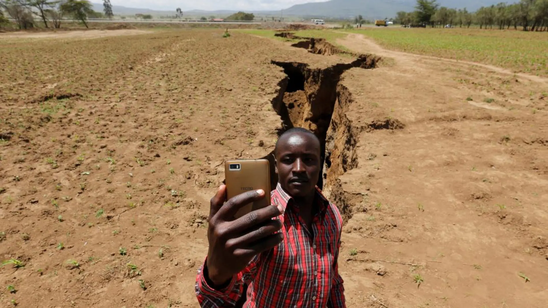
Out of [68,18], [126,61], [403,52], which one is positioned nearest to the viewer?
[126,61]

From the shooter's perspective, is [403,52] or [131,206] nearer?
[131,206]

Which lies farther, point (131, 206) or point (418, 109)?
point (418, 109)

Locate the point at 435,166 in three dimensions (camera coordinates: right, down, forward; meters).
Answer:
(3.45, 0.27, 6.26)

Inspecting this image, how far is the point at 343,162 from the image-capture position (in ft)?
29.8

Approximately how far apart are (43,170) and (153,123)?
9.64 feet

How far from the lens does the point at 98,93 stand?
35.7ft

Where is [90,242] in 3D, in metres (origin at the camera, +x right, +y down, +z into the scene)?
(-2.65, 1.28, 4.23)

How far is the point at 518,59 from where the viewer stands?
17.2 metres

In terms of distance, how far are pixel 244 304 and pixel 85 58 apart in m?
20.5

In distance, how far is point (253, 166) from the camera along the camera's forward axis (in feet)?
4.27

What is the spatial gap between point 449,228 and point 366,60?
16050 millimetres

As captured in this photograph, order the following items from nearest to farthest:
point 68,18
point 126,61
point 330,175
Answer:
point 330,175, point 126,61, point 68,18

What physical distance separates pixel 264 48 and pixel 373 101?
14.4 m

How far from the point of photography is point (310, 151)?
73.1 inches

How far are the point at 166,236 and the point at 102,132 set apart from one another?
15.1 feet

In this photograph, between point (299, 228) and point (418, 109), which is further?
point (418, 109)

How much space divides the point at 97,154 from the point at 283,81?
859 centimetres

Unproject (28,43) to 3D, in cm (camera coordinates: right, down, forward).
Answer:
(-2161, -968, 2567)

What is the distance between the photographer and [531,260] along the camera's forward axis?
3951mm

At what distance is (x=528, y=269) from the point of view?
3.79 m

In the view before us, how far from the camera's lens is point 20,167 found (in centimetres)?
596

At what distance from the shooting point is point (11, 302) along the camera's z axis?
129 inches
